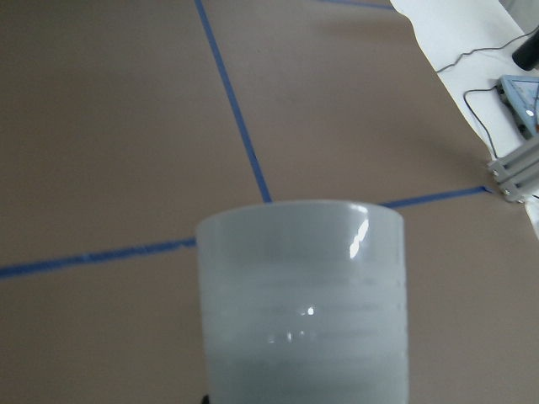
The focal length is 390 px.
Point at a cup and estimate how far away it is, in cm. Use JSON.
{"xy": [301, 278], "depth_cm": 10.4}
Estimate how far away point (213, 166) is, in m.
0.423
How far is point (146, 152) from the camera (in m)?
0.402
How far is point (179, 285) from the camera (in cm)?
34.9
